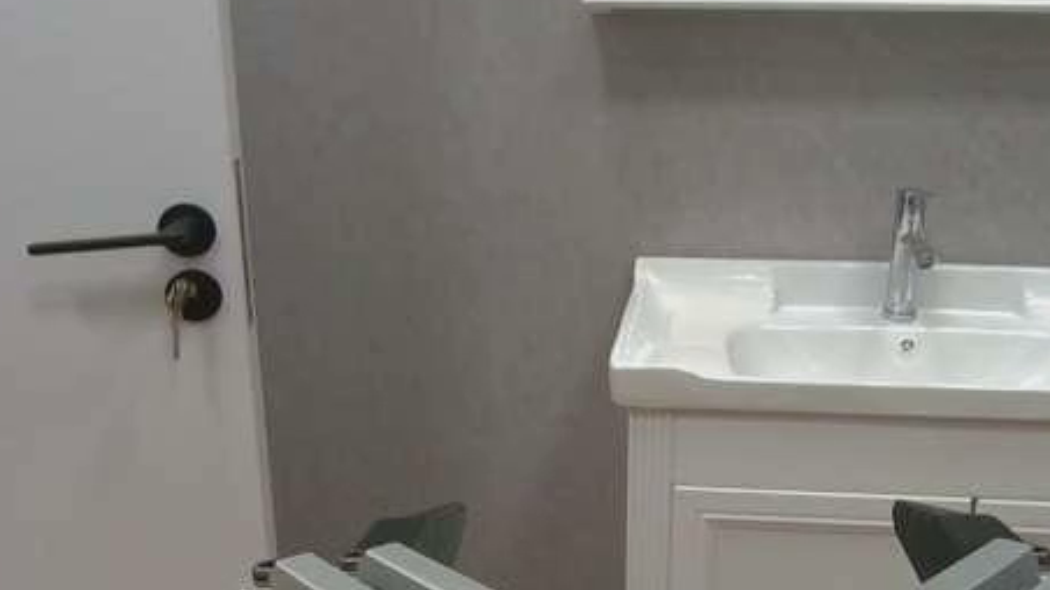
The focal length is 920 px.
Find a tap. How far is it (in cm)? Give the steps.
Position in the image: (916, 256)
Edge pixels: (905, 322), (921, 188)
Span in the image = √((921 - 905)² + (322 - 188)²) = 135 px
Actual span ≈ 19.7 cm
Depth = focal length · actual span / span in the image = 920 · 19.7 / 135 = 134.3 cm
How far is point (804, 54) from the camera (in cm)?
134.3
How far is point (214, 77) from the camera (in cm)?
83.6
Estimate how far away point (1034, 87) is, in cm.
133.5
